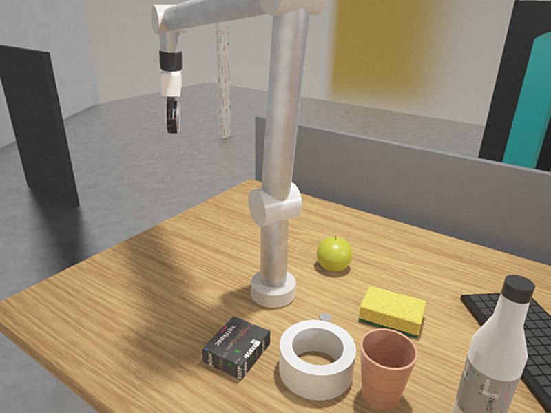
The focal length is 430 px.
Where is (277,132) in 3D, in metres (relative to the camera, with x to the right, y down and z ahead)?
(0.004, -0.110, 0.644)

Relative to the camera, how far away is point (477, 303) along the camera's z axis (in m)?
0.78

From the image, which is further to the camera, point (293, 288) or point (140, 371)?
point (293, 288)

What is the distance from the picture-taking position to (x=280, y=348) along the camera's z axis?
0.63 meters

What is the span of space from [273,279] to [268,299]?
3.6 centimetres

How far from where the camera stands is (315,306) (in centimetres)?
79.1

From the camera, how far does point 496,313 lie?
1.619ft

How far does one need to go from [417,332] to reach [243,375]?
293 millimetres

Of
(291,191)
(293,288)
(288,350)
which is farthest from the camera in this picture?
(293,288)

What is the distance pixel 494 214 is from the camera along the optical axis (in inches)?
39.09

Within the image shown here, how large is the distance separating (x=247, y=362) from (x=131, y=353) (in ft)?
0.62

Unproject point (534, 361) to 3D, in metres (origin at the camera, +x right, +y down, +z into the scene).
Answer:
(0.392, 0.236, 0.658)

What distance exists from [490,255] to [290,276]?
472 mm

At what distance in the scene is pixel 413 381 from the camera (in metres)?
0.64

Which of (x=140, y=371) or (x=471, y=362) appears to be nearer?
(x=471, y=362)

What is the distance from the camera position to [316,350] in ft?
2.27

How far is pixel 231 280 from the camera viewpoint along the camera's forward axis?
0.86 meters

